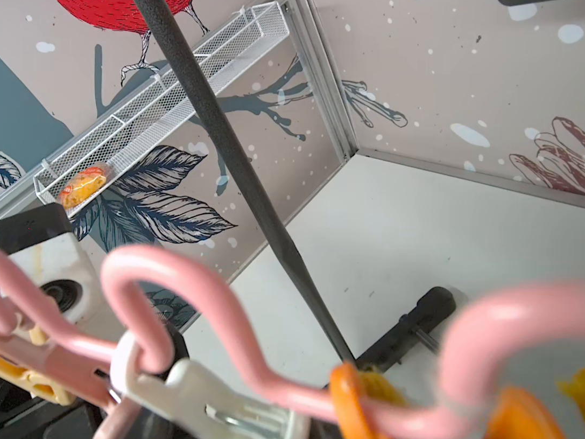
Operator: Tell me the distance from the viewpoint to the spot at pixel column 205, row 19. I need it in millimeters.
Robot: About 603mm.
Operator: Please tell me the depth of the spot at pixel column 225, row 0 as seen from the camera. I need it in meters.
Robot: About 0.62m.
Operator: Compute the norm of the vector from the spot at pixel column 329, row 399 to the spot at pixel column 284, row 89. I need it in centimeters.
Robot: About 73cm.
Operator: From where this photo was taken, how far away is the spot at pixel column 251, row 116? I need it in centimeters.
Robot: About 72cm.
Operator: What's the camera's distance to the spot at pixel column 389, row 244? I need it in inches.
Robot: About 25in.
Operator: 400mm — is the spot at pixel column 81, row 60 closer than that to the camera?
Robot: No.
